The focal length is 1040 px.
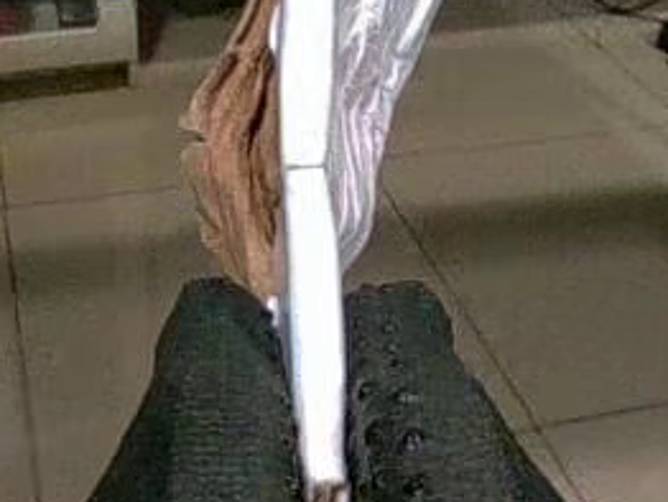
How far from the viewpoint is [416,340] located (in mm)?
86

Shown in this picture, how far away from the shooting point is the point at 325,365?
79 mm

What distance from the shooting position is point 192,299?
3.57 inches

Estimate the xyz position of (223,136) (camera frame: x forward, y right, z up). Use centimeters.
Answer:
(11.5, -1.2, 1.3)

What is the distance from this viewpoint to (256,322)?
8.4 centimetres

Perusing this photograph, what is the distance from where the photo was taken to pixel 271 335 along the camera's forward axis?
0.084 m

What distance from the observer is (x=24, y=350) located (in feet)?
3.914

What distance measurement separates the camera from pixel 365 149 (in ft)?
0.414

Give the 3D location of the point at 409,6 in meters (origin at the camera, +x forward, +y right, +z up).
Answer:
(0.145, 0.010, 0.034)

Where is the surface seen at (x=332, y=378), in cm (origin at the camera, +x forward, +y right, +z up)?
(7.8, 0.0, -0.9)

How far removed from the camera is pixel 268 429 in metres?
0.072

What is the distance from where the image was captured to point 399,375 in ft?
0.258
